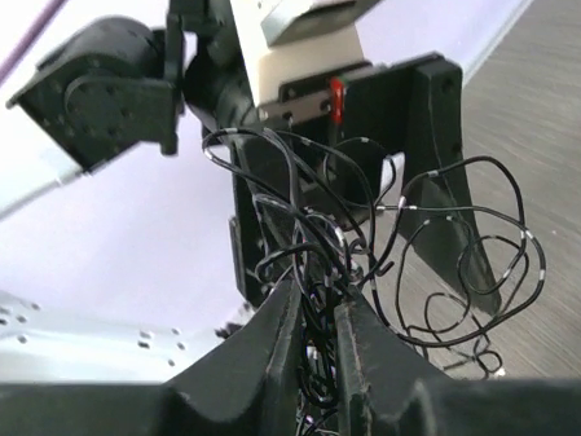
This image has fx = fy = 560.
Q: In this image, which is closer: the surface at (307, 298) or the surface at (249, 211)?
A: The surface at (307, 298).
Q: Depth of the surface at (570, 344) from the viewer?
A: Approximately 399 millimeters.
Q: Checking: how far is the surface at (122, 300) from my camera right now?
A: Approximately 771 millimeters.
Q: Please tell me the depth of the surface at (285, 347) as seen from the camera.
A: Approximately 100 millimeters.
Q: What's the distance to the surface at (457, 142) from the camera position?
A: Approximately 267 millimeters.
